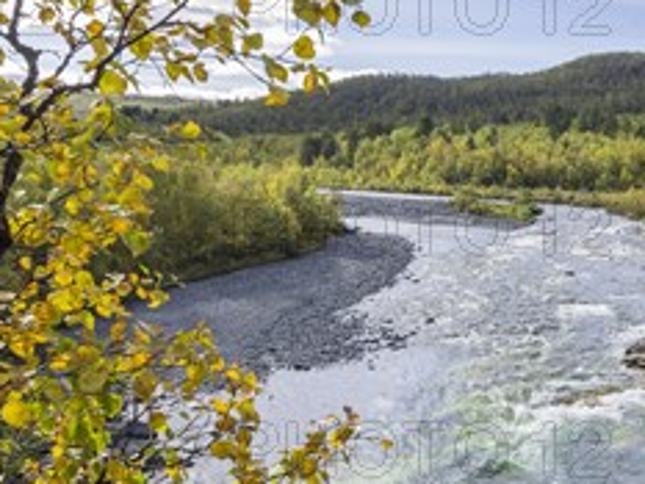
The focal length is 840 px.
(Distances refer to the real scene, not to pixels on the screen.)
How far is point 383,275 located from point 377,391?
90.2ft

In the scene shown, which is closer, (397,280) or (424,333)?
(424,333)

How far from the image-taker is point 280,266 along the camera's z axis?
6769cm

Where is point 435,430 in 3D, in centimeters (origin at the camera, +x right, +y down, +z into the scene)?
(383, 637, 2776)

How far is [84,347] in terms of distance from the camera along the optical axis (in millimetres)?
3356

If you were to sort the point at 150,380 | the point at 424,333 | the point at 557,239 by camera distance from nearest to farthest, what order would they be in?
the point at 150,380 → the point at 424,333 → the point at 557,239

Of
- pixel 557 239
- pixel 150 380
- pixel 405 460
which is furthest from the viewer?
pixel 557 239

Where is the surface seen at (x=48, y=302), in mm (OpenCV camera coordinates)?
(-1081, 263, 3738)

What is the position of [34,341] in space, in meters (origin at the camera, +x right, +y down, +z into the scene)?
(-1.10, 0.41, 3.61)

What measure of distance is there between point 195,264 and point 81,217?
6228 cm

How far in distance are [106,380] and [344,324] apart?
41.5 m

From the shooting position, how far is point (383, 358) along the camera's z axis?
123 ft

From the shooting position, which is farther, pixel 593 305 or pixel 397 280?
pixel 397 280

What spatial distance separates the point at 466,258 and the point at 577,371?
32.8 metres

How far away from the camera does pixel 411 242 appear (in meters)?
78.5

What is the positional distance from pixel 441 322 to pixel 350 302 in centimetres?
853

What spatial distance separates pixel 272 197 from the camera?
3015 inches

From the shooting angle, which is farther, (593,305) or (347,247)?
(347,247)

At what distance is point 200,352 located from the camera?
12.9 ft

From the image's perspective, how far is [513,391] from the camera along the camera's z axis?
31.3 meters

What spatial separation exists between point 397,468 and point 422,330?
17421mm

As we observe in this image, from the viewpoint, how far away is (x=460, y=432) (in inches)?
1078

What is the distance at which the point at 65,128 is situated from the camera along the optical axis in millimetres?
4002
